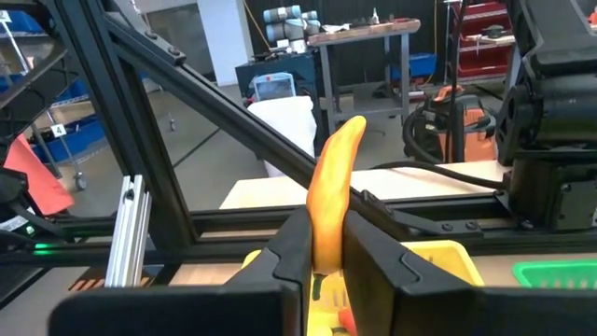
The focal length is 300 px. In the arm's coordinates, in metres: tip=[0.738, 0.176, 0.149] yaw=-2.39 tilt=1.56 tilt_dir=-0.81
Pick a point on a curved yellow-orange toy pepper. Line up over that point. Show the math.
Curved yellow-orange toy pepper: pixel (332, 190)
Going straight down, the gripper lands at: (329, 221)
Error right in the picture: about 0.002 m
Error up in the picture: about -0.003 m
Picture right, in the arm's axes = (cos(yaw), sin(yaw)) = (cos(-2.39), sin(-2.39)) = (-0.731, -0.683)
Picture up, in the arm's axes = (-sin(yaw), cos(yaw)) = (0.683, -0.731)
Move = error right * picture right + error up * picture up = 0.002 * (-0.731, -0.683) + (-0.003) * (0.683, -0.731) = (-0.004, 0.001) m
Target = tip + move = (0.738, 0.176) + (-0.004, 0.001) = (0.734, 0.177) m
Length of the move = sqrt((-0.004)^2 + 0.001^2) = 0.004 m
Lined up to begin with (within 0.02 m)? 0.004 < 0.02, so yes
